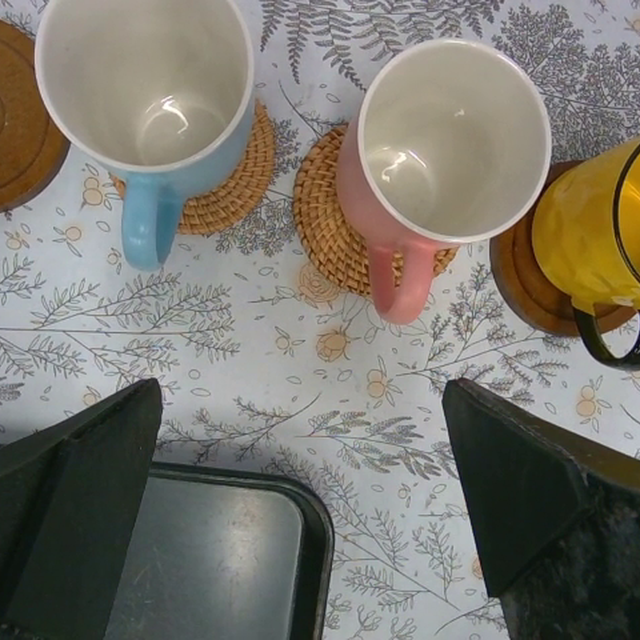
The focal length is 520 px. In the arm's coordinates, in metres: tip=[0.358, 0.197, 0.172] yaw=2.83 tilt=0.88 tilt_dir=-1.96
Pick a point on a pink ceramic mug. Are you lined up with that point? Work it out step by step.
Pink ceramic mug: pixel (447, 152)
Going straight down, the gripper lands at: (280, 357)
Gap right in the picture ~ 0.091 m
Gap up in the picture ~ 0.112 m
Picture right, in the arm's axes = (cos(yaw), sin(yaw)) = (cos(2.83), sin(2.83)) = (-0.952, 0.307)
Picture up, in the arm's axes = (-sin(yaw), cos(yaw)) = (-0.307, -0.952)
Move = gap right * picture right + gap up * picture up = 0.091 * (-0.952, 0.307) + 0.112 * (-0.307, -0.952) = (-0.121, -0.079) m
Target = tip + move = (0.358, 0.197) + (-0.121, -0.079) = (0.237, 0.118) m
Length of the move = sqrt((-0.121)**2 + (-0.079)**2) = 0.145 m
Lined up (within 0.02 m)? 0.145 >= 0.02, so no
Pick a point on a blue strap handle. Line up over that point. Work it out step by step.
Blue strap handle: pixel (154, 207)
Going straight down, the gripper lands at: (280, 357)
Gap right in the picture ~ -0.053 m
Gap up in the picture ~ 0.066 m
Picture right, in the arm's axes = (cos(yaw), sin(yaw)) = (cos(2.83), sin(2.83)) = (-0.952, 0.307)
Picture up, in the arm's axes = (-sin(yaw), cos(yaw)) = (-0.307, -0.952)
Move = gap right * picture right + gap up * picture up = -0.053 * (-0.952, 0.307) + 0.066 * (-0.307, -0.952) = (0.030, -0.079) m
Target = tip + move = (0.358, 0.197) + (0.030, -0.079) = (0.388, 0.118) m
Length of the move = sqrt(0.030**2 + (-0.079)**2) = 0.085 m
Lined up already (within 0.02 m)? 0.085 >= 0.02, so no
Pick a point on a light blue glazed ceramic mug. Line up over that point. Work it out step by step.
Light blue glazed ceramic mug: pixel (144, 80)
Going straight down, the gripper lands at: (280, 357)
Gap right in the picture ~ -0.072 m
Gap up in the picture ~ 0.148 m
Picture right, in the arm's axes = (cos(yaw), sin(yaw)) = (cos(2.83), sin(2.83)) = (-0.952, 0.307)
Picture up, in the arm's axes = (-sin(yaw), cos(yaw)) = (-0.307, -0.952)
Move = gap right * picture right + gap up * picture up = -0.072 * (-0.952, 0.307) + 0.148 * (-0.307, -0.952) = (0.023, -0.163) m
Target = tip + move = (0.358, 0.197) + (0.023, -0.163) = (0.381, 0.034) m
Length of the move = sqrt(0.023**2 + (-0.163)**2) = 0.165 m
Lined up already (within 0.02 m)? 0.165 >= 0.02, so no
